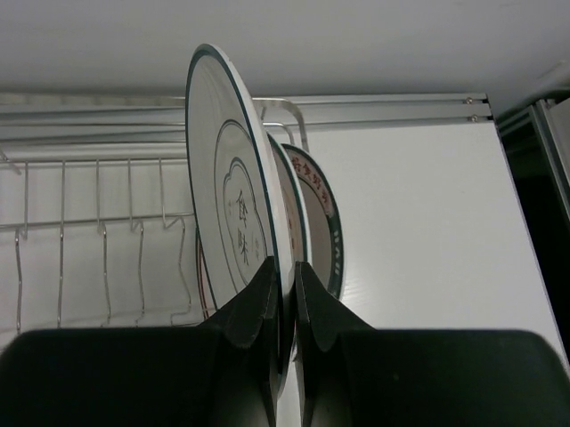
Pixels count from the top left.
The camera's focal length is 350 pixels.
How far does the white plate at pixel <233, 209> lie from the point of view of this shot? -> 19.0 cm.
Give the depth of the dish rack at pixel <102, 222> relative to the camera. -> 35.8 cm.
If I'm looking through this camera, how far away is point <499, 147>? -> 53.0 cm.
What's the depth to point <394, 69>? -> 46.5 cm.
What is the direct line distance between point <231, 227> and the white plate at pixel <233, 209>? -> 1.4 cm.
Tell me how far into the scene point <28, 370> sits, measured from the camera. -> 3.1 cm.
